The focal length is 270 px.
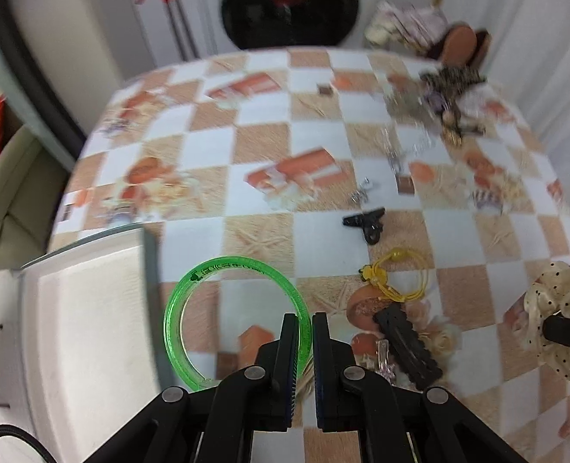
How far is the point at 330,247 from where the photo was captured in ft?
0.773

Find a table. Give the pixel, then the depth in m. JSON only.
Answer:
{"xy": [260, 160], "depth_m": 0.282}

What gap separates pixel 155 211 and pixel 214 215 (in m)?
0.070

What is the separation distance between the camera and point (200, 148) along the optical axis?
0.974ft

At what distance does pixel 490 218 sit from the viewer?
24.0 centimetres

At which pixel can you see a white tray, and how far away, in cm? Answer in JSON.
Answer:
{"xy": [88, 324], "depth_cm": 20.8}

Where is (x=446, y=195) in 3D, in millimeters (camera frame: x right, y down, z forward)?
(176, -43, 254)

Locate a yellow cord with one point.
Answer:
(394, 276)

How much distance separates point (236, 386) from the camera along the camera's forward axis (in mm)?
64

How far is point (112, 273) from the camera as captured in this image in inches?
9.13

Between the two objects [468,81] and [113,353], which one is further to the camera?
[468,81]

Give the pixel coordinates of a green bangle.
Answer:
[234,324]

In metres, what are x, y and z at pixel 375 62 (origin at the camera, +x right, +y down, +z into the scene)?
(0.142, -0.285, 0.361)

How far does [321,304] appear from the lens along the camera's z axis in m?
0.214

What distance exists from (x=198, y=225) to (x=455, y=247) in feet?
0.847

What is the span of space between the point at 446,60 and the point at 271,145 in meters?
0.679

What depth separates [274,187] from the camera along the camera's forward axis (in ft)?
0.873

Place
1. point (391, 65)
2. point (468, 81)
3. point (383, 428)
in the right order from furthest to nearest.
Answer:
1. point (391, 65)
2. point (468, 81)
3. point (383, 428)

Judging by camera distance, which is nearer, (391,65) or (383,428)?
(383,428)

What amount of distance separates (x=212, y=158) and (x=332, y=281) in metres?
0.189

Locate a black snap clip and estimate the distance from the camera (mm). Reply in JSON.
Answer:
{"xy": [409, 348], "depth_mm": 187}

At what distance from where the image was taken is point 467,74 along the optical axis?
0.968ft
